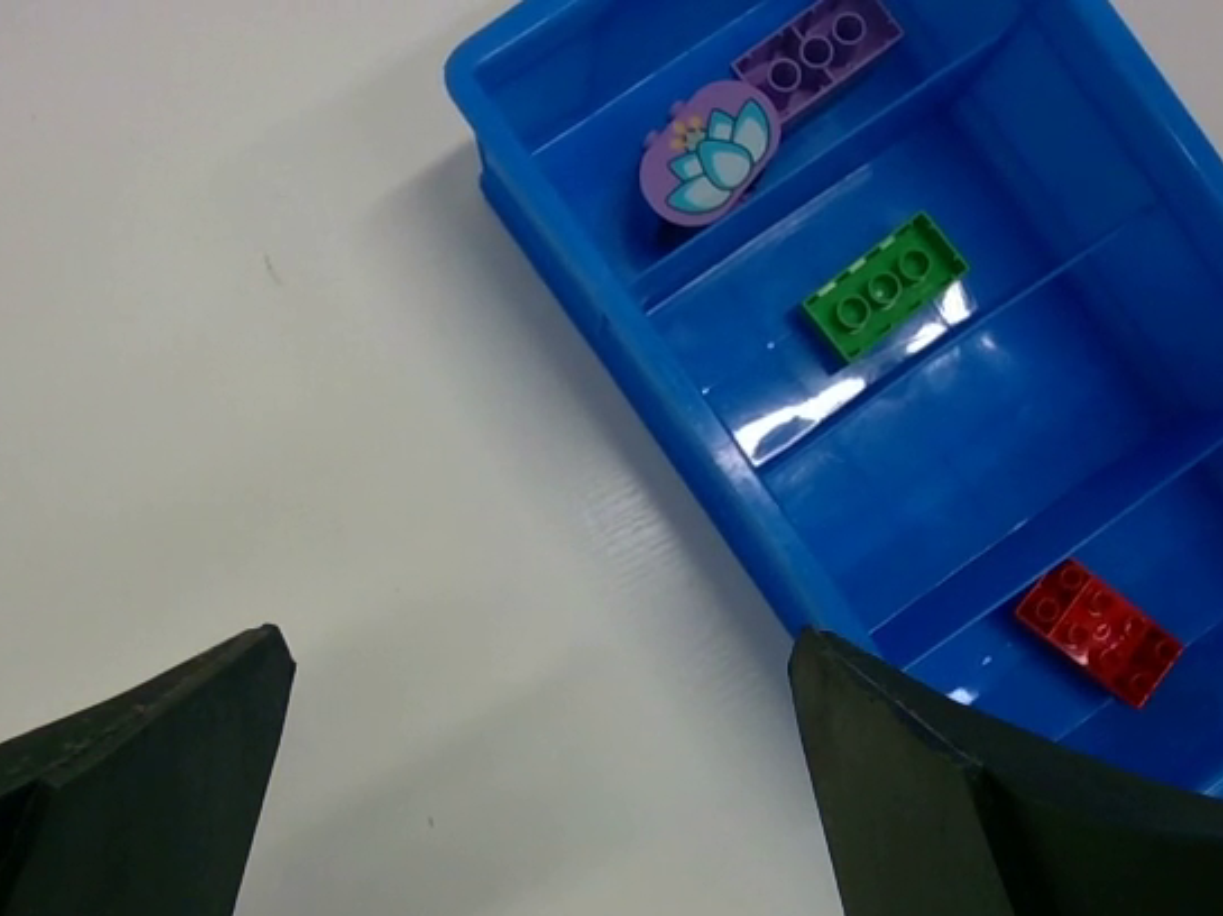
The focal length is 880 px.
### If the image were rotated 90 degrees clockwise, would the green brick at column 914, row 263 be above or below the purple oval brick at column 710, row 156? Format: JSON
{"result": "below"}

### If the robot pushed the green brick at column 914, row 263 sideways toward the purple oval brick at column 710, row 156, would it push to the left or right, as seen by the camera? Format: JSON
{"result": "left"}

